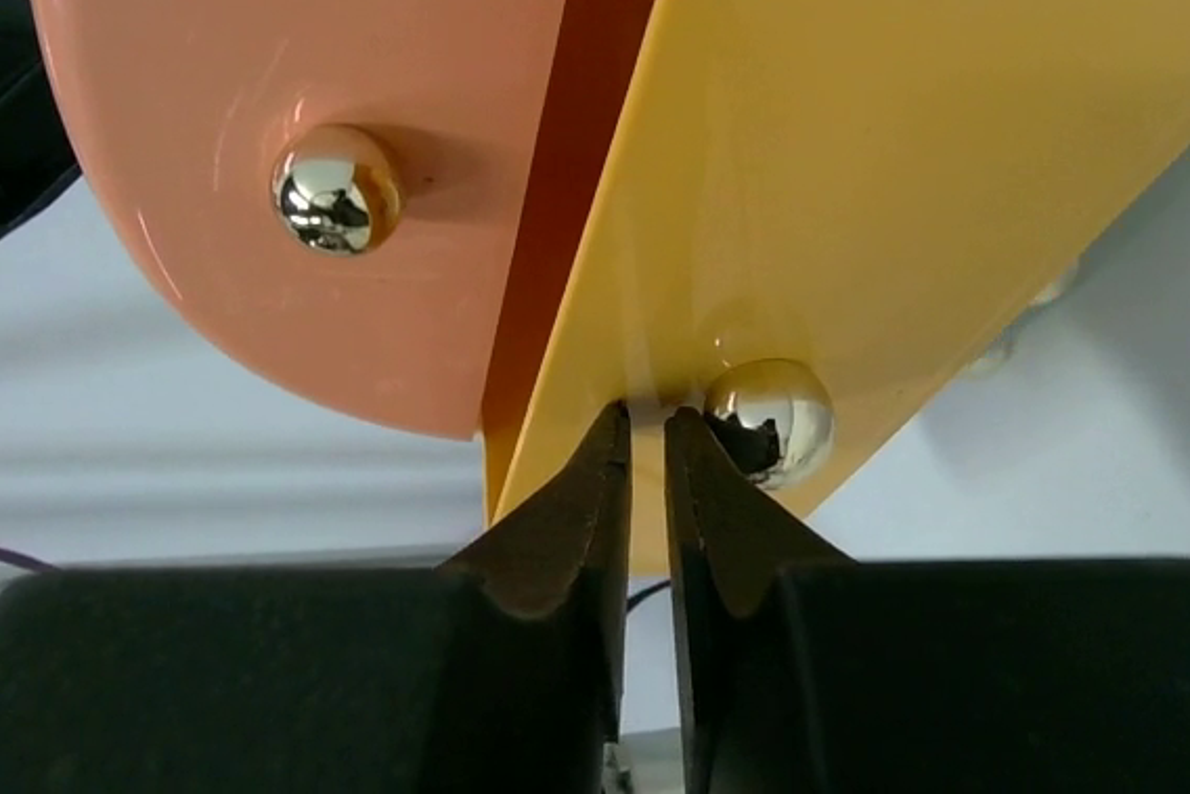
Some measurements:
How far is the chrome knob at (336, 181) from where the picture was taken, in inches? 5
